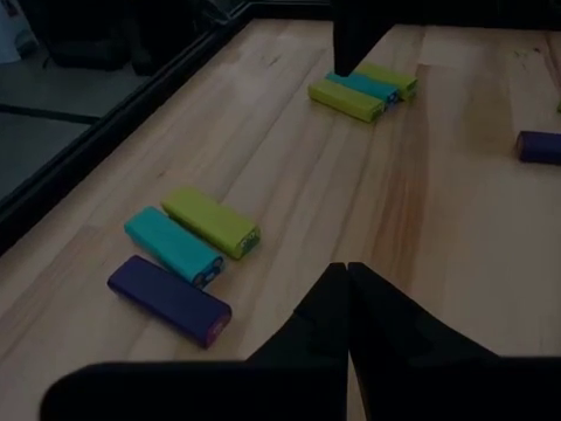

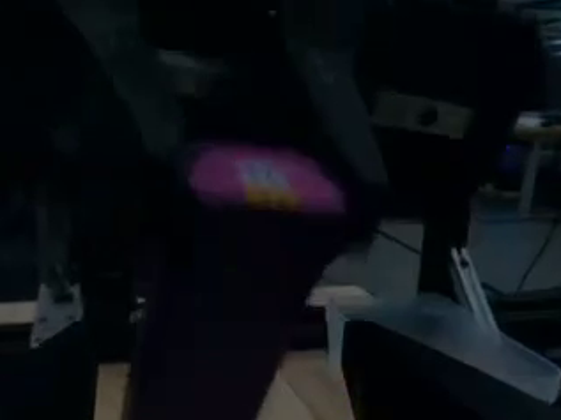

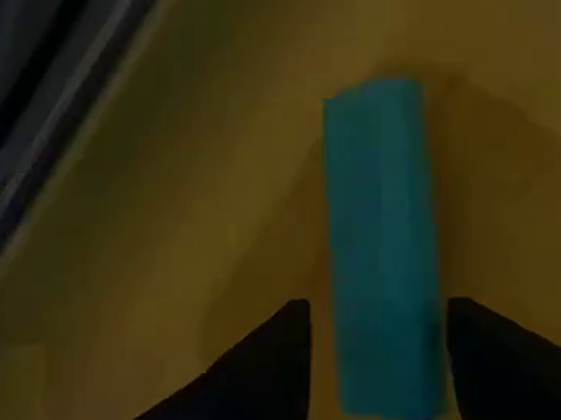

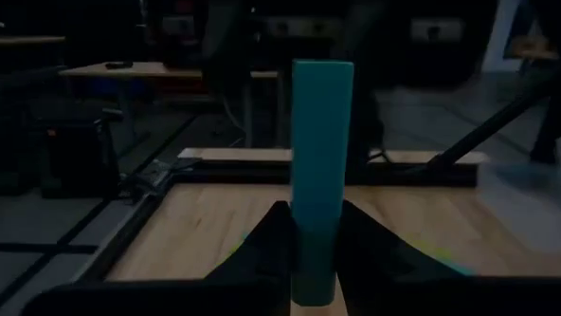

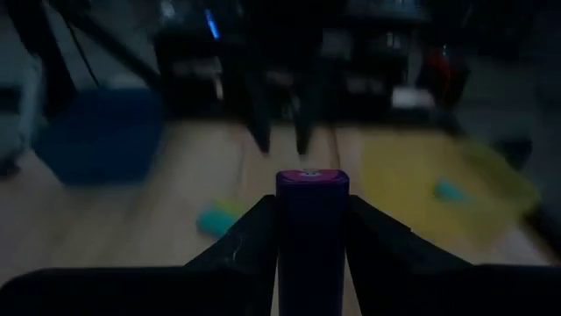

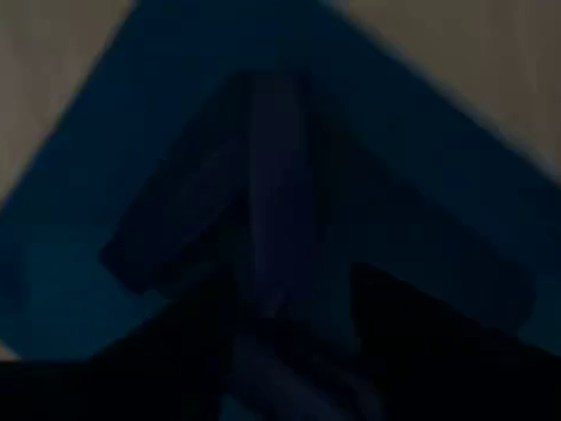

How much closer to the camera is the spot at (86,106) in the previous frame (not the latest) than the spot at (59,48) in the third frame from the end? 282.2 centimeters
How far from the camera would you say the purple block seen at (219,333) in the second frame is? 8.6 centimeters
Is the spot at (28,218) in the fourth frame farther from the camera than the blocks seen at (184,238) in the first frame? yes
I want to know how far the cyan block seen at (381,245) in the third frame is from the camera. 11.3 centimeters
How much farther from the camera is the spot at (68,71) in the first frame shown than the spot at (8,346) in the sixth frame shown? 243.1 centimeters
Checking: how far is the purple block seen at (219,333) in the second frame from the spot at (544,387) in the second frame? 44.6 centimeters
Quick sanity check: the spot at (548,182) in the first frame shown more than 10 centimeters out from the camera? yes
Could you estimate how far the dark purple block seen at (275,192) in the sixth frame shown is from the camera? 12.5 centimeters
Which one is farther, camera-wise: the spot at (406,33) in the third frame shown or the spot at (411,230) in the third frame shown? the spot at (406,33) in the third frame shown
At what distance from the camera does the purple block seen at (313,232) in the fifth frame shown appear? 8.9 centimeters
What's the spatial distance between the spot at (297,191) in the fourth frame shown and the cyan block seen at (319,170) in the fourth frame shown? 0.9 centimeters
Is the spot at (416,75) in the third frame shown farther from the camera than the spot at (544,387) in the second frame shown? no
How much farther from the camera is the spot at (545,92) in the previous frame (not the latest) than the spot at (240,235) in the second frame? 281.2 centimeters
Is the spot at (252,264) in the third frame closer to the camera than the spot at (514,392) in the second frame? no
